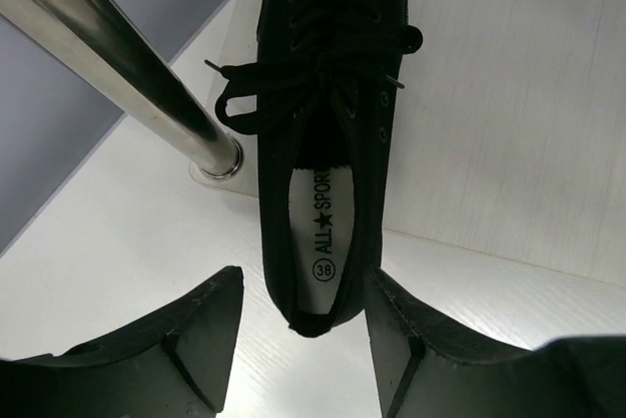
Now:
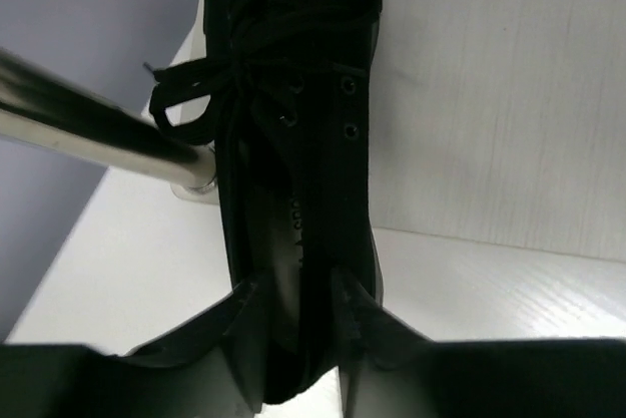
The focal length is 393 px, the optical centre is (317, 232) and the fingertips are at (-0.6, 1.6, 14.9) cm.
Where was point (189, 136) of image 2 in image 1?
[244, 125]
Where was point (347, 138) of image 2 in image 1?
[380, 139]
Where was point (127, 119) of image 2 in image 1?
[183, 92]
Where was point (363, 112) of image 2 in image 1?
[389, 121]
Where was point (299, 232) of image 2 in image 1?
[319, 211]
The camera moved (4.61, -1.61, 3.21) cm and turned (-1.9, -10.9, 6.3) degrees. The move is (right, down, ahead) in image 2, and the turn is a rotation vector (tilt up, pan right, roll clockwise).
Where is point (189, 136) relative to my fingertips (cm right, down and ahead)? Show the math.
In image 1: (244, 125)
Lens distortion: small
Corrected for the turn = (244, 125) rotated by (1.9, 10.9, -6.3) degrees = (307, 118)
Disparity in x = 307 - 189 = 118 px
Pixels from centre = 307 - 317 = -10 px
Depth = (focal length * move right - pixels from centre * move ahead) / disparity = (393 * 4.61 - (-10) * 3.21) / 118 = (1811.73 - (-32.1)) / 118 = 1843.83 / 118 = 15.6 cm
Right of the camera = (x - centre x) * depth / focal length = (189 - 317) * 15.6 / 393 = -5.1 cm
Down from the camera = (y - centre y) * depth / focal length = (136 - 232) * 15.6 / 393 = -3.8 cm
Offset = (right, down, depth) - fingertips = (-5.1, -3.8, 15.6) - (-0.6, 1.6, 14.9) = (-4.5, -5.4, 0.7) cm
Between the fingers? no
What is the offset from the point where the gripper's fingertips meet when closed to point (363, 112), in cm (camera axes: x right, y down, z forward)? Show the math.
In image 1: (389, 121)
Lens distortion: small
Corrected for the turn = (389, 121) rotated by (1.9, 10.9, -6.3) degrees = (457, 89)
Disparity in x = 457 - 363 = 94 px
Pixels from centre = 457 - 317 = 140 px
Depth = (focal length * move right - pixels from centre * move ahead) / disparity = (393 * 4.61 - 140 * 3.21) / 94 = (1811.73 - 449.4) / 94 = 1362.33 / 94 = 14.5 cm
Right of the camera = (x - centre x) * depth / focal length = (363 - 317) * 14.5 / 393 = 1.7 cm
Down from the camera = (y - centre y) * depth / focal length = (112 - 232) * 14.5 / 393 = -4.4 cm
Offset = (right, down, depth) - fingertips = (1.7, -4.4, 14.5) - (-0.6, 1.6, 14.9) = (2.3, -6.0, -0.4) cm
Between the fingers? no
